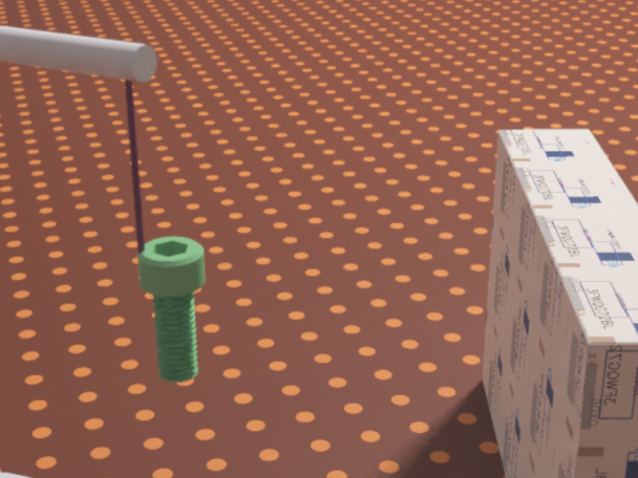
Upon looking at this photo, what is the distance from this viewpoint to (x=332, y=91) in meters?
1.36

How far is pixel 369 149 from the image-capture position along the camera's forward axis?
3.867 feet

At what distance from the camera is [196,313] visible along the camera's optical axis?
2.800 ft

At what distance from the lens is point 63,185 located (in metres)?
1.09

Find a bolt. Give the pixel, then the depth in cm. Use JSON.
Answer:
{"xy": [173, 300], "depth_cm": 41.9}

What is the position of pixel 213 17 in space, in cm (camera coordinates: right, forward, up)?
(-16.2, 171.2, 34.1)

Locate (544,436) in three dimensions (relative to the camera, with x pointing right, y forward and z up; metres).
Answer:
(0.110, 0.551, -0.097)

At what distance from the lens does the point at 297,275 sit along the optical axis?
91.2 centimetres

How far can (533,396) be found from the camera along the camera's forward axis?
0.58 m

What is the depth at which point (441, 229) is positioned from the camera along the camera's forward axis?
0.99m

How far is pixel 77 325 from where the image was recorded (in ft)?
2.75

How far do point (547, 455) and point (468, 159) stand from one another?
0.64 metres
